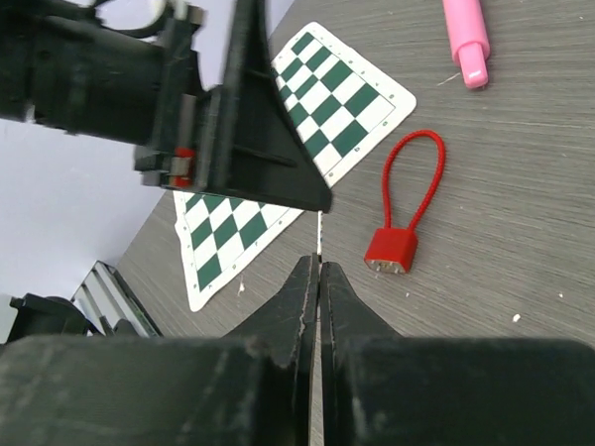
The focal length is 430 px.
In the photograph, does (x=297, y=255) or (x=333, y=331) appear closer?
(x=333, y=331)

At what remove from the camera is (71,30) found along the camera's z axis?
0.685 ft

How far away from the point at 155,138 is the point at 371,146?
0.250 m

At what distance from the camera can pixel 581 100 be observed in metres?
0.293

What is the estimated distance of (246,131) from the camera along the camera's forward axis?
0.221 meters

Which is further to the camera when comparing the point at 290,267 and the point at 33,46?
the point at 290,267

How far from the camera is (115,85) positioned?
21.5cm

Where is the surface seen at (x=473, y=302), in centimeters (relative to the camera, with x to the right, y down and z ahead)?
(11.8, 5.3, 27.9)

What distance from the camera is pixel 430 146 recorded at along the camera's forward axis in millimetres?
371

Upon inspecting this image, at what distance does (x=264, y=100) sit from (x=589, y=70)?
250mm

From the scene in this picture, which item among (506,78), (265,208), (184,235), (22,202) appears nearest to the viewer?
(506,78)

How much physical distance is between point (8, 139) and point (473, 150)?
0.636m

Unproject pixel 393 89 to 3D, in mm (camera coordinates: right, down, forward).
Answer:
(100, -140, 442)

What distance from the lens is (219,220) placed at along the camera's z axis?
0.548 metres

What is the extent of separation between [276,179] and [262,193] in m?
0.011

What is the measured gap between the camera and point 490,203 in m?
0.304

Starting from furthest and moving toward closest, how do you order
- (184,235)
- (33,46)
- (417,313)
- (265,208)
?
1. (184,235)
2. (265,208)
3. (417,313)
4. (33,46)

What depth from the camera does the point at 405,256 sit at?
314mm

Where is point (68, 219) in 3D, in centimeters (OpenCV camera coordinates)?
(-36.7, -0.6, 71.4)

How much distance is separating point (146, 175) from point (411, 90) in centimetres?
28.2

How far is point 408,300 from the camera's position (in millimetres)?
313

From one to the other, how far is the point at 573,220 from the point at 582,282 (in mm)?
43

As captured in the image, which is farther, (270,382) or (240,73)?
(240,73)
